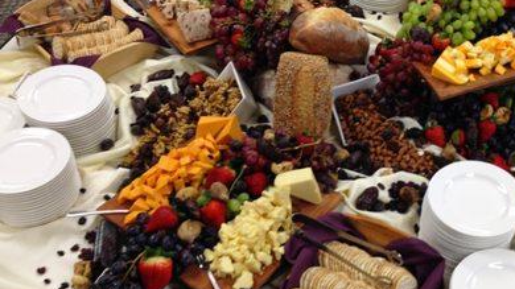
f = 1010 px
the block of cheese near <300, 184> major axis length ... 0.1 meters
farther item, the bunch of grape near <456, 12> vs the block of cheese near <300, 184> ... the bunch of grape
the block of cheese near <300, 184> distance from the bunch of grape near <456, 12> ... 0.6 meters
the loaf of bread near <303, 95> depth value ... 2.1 meters
